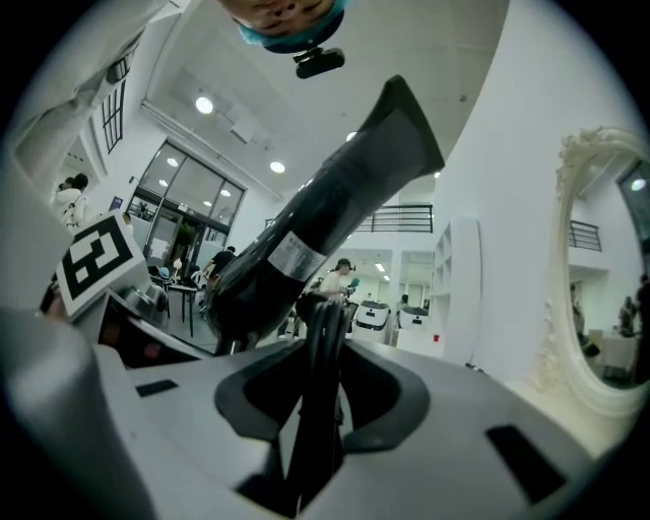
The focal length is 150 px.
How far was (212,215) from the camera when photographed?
15.378ft

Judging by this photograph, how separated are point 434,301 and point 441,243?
0.709m

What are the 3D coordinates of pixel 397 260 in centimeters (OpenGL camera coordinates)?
(154.1, 0.5, -316.5)

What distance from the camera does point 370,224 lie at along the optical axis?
3816mm

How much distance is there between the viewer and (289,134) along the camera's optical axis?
351.4 centimetres

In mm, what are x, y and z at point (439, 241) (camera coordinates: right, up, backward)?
(1224, 213, -1447)

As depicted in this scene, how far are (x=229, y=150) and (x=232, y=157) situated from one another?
0.292 meters

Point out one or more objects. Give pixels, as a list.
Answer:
- bundled black cord (319, 386)

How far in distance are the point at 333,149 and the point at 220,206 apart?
4417mm

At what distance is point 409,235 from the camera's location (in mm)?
3133

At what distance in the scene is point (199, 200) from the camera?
4.229 meters

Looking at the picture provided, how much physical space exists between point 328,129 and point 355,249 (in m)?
3.239

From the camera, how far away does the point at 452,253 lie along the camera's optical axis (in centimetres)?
99.7

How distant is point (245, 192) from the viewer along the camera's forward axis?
5.291 meters

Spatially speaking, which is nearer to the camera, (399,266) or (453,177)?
(453,177)

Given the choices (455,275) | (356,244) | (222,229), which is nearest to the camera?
(455,275)

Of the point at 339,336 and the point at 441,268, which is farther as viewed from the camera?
the point at 441,268

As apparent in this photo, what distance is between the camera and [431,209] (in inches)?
119.62
